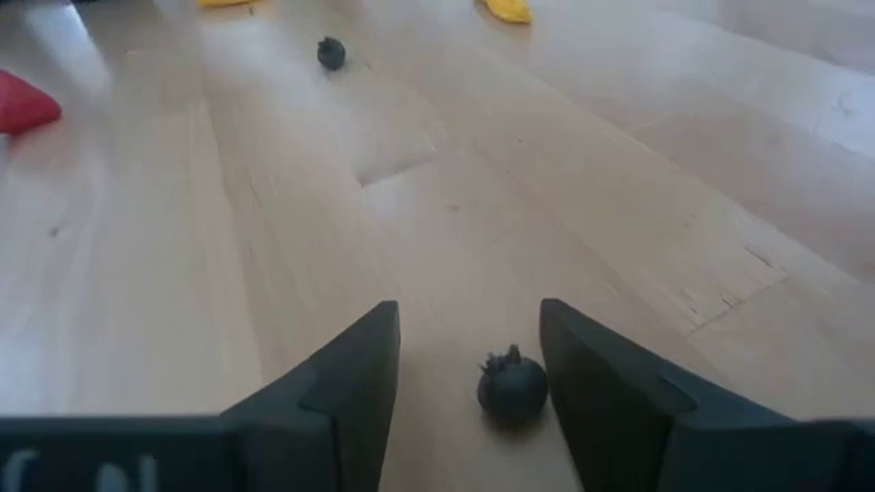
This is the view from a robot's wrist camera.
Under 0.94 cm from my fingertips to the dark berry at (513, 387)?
no

